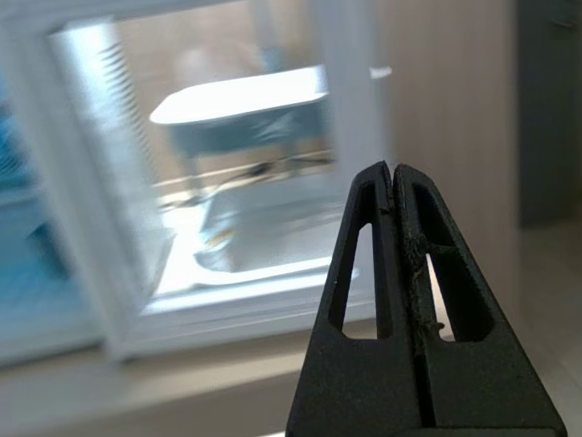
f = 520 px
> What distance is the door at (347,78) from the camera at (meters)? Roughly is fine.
I'd say 0.53 m.
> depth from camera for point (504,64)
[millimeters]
Depth: 1150 mm.
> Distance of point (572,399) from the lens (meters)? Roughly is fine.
Around 1.51 m.
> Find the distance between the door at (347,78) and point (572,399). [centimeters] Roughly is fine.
Looks like 143 cm.
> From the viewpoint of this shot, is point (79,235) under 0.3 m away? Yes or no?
No.
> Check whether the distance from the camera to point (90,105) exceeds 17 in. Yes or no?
Yes.
